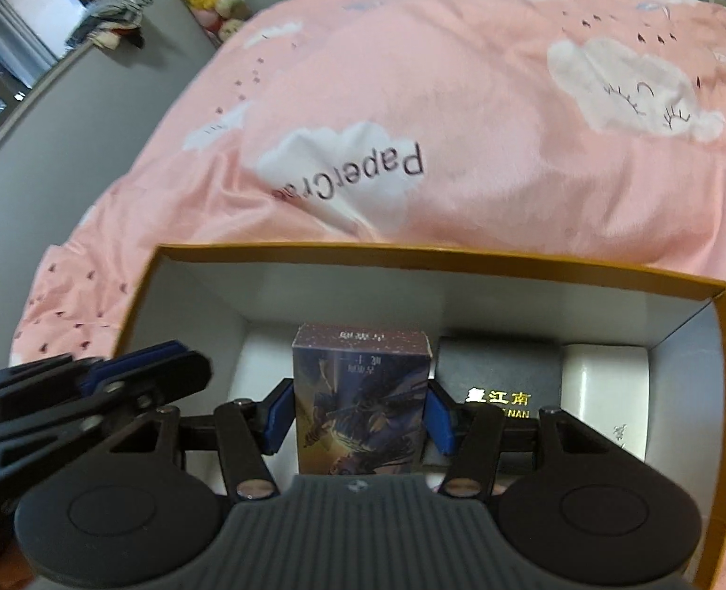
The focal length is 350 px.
[INFO] farthest of point (x=130, y=433) and point (x=154, y=339): point (x=154, y=339)
[INFO] farthest of point (x=387, y=171) and point (x=532, y=276): point (x=387, y=171)
[INFO] farthest of point (x=517, y=249) and point (x=418, y=533): point (x=517, y=249)
